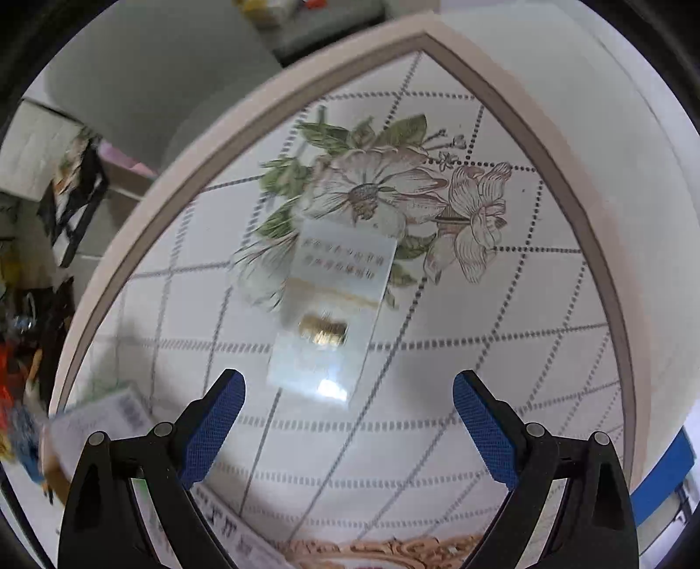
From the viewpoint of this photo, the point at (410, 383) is 16.3 centimetres away.
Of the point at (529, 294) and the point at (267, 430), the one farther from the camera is the point at (267, 430).
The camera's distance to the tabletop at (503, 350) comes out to 15.6 centimetres.
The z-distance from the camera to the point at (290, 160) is 16.0 centimetres.
